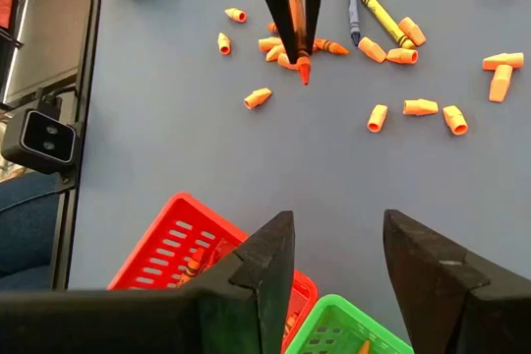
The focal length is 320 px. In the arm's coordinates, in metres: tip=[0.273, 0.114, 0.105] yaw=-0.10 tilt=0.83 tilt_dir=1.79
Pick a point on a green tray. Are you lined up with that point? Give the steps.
Green tray: at (334, 332)
Spot straight below the gripper: (381, 272)
Offset right in the picture ≈ -0.024 m
Offset up in the picture ≈ -0.035 m
Picture right, in the arm's axes = (cos(yaw), sin(yaw)) = (cos(-0.10), sin(-0.10)) = (0.995, -0.100)
Picture up, in the arm's axes = (-sin(yaw), cos(yaw)) = (0.100, 0.995)
Move = offset right × picture right + offset up × picture up = -0.024 × (0.995, -0.100) + (-0.035) × (0.100, 0.995) = (-0.027, -0.032) m
New position = tip + move = (0.273, 0.114) + (-0.027, -0.032) = (0.246, 0.082) m
Length of the move = √((-0.027)² + (-0.032)²) = 0.042 m
Lined up (within 0.02 m)? 0.042 ≥ 0.02, so no
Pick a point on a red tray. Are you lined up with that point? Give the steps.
Red tray: at (188, 227)
Spot straight below the gripper: (381, 272)
Offset right in the picture ≈ -0.125 m
Offset up in the picture ≈ 0.031 m
Picture right, in the arm's axes = (cos(yaw), sin(yaw)) = (cos(-0.10), sin(-0.10)) = (0.995, -0.100)
Picture up, in the arm's axes = (-sin(yaw), cos(yaw)) = (0.100, 0.995)
Move = offset right × picture right + offset up × picture up = -0.125 × (0.995, -0.100) + 0.031 × (0.100, 0.995) = (-0.121, 0.043) m
New position = tip + move = (0.273, 0.114) + (-0.121, 0.043) = (0.152, 0.157) m
Length of the move = √((-0.121)² + 0.043²) = 0.128 m
Lined up (within 0.02 m)? 0.128 ≥ 0.02, so no
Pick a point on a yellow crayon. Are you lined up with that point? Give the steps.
Yellow crayon: at (384, 19)
Spot straight below the gripper: (381, 272)
Offset right in the picture ≈ 0.024 m
Offset up in the picture ≈ 0.206 m
Picture right, in the arm's axes = (cos(yaw), sin(yaw)) = (cos(-0.10), sin(-0.10)) = (0.995, -0.100)
Picture up, in the arm's axes = (-sin(yaw), cos(yaw)) = (0.100, 0.995)
Move = offset right × picture right + offset up × picture up = 0.024 × (0.995, -0.100) + 0.206 × (0.100, 0.995) = (0.044, 0.203) m
New position = tip + move = (0.273, 0.114) + (0.044, 0.203) = (0.317, 0.317) m
Length of the move = √(0.044² + 0.203²) = 0.208 m
Lined up (within 0.02 m)? 0.208 ≥ 0.02, so no
